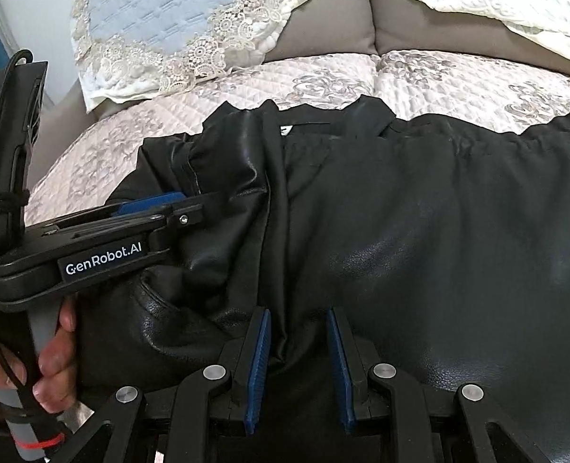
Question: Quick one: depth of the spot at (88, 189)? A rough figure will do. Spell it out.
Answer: Thirty-three centimetres.

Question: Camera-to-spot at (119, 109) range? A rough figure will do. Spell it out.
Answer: Fifty-eight centimetres.

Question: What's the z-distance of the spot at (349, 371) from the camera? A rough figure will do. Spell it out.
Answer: Seven centimetres.

